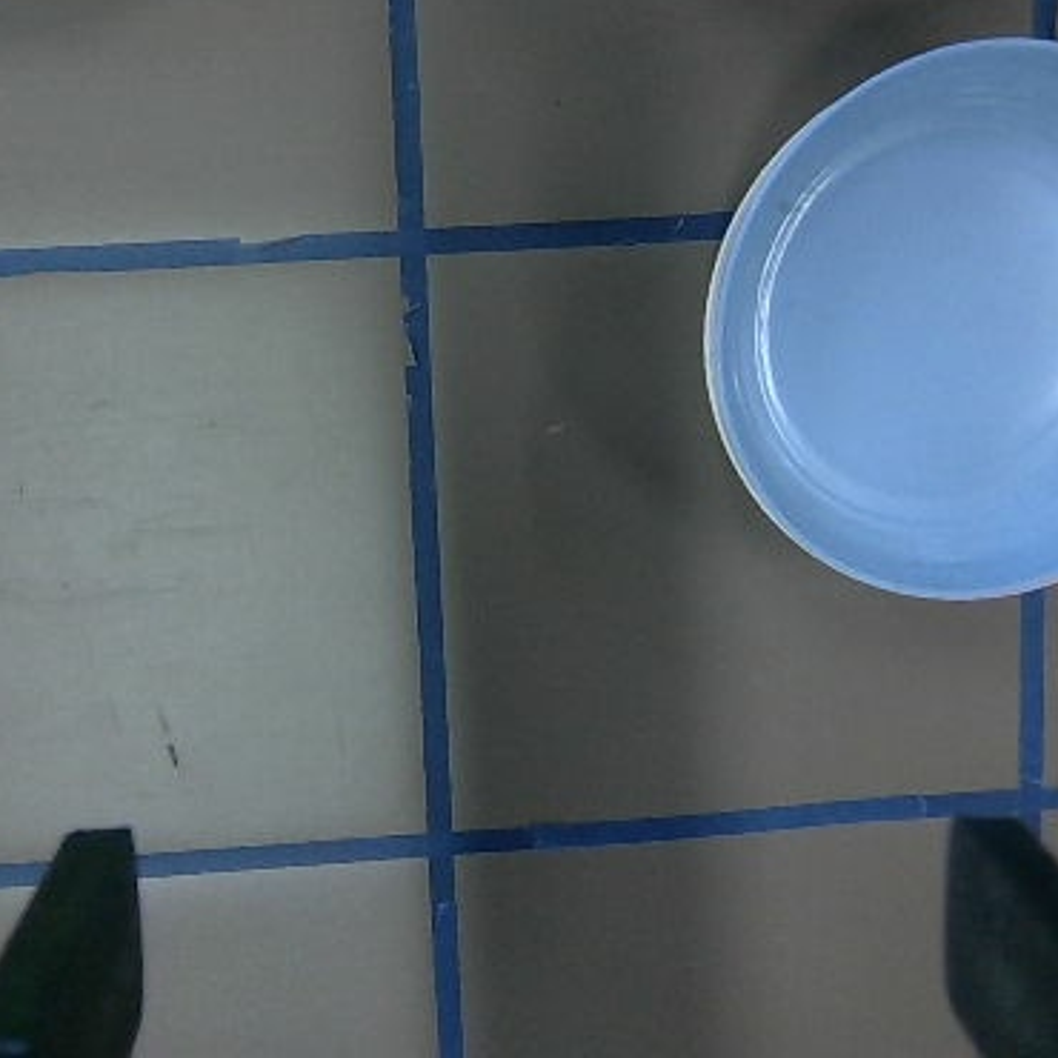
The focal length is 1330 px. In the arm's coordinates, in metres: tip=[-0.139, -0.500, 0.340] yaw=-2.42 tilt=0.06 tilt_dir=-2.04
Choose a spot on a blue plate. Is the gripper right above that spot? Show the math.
Blue plate: pixel (985, 287)
Where the gripper would land: (418, 444)
Offset right in the image ≈ 0.218 m
Offset up in the image ≈ 0.057 m
Image right, in the arm's axes = (cos(yaw), sin(yaw)) = (cos(-2.42), sin(-2.42)) = (-0.751, -0.661)
Image up, in the arm's axes = (-sin(yaw), cos(yaw)) = (0.661, -0.751)
Move = offset right × image right + offset up × image up = 0.218 × (-0.751, -0.661) + 0.057 × (0.661, -0.751) = (-0.126, -0.187) m
Target = tip + move = (-0.139, -0.500) + (-0.126, -0.187) = (-0.265, -0.687) m
Distance to move = √((-0.126)² + (-0.187)²) = 0.225 m
Lined up (within 0.02 m)? 0.225 ≥ 0.02, so no
